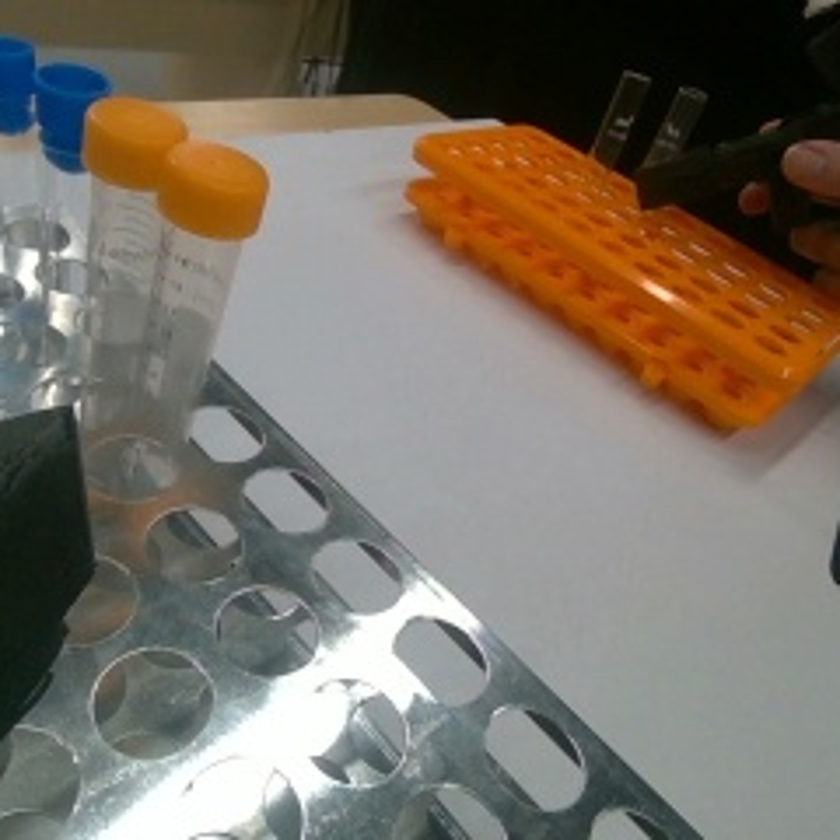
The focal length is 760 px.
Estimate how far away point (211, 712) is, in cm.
12.4
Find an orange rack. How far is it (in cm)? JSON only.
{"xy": [722, 330], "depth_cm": 34.7}
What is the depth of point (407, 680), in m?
0.14
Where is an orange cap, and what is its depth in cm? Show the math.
Location: (215, 180)
Opposite edges: (161, 173), (261, 206)
Size in pixels = √((261 - 161)² + (206 - 173)²) = 105 px
Real size ≈ 2.0 cm
Distance = focal length · real size / size in pixels = 760 · 2.0 / 105 = 14.5 cm
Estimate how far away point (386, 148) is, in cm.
54.6
